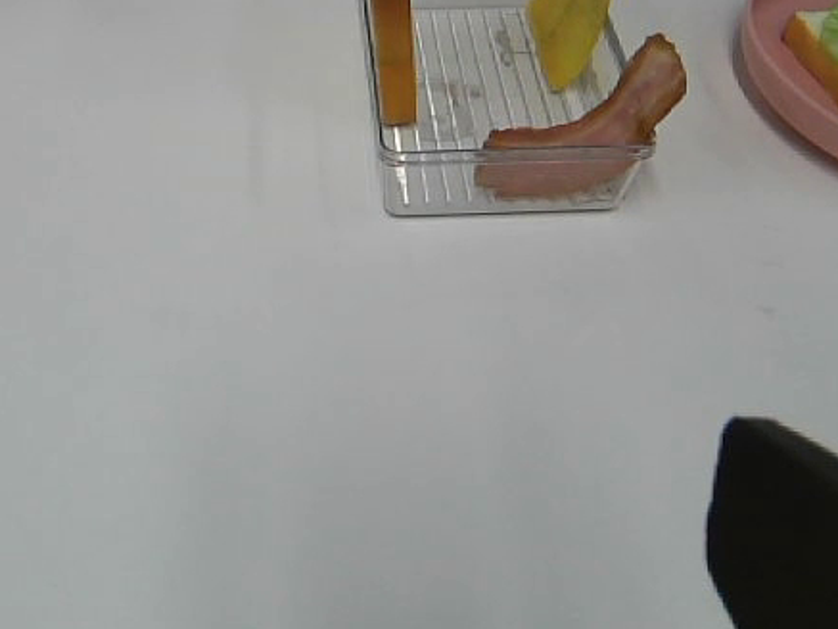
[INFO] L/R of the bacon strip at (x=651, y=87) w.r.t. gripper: right
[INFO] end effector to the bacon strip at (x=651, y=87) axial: 34.4 centimeters
